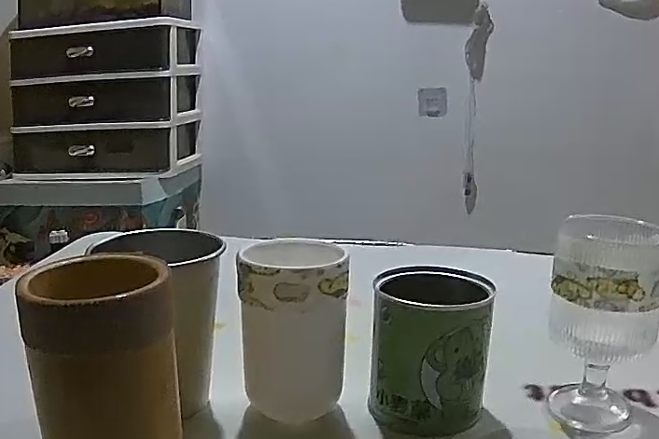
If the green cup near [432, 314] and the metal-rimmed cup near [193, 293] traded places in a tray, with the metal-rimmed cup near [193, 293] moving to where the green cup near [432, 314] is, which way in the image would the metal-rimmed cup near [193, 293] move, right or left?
right
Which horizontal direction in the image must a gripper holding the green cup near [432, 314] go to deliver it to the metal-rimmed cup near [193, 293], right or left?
left
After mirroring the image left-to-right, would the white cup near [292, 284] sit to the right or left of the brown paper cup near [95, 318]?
left
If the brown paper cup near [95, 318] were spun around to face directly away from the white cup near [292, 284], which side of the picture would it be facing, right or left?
left
